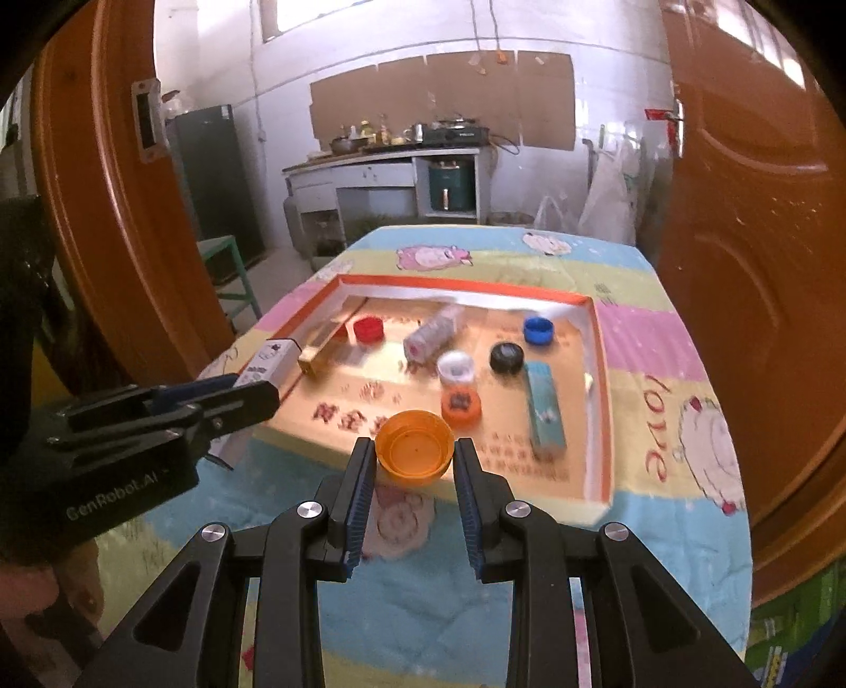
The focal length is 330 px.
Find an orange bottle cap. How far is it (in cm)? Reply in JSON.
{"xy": [415, 449], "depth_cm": 12.7}
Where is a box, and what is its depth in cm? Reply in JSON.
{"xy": [267, 363], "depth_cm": 16.1}
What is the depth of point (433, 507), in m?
0.190
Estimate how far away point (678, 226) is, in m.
0.644
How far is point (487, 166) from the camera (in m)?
1.485
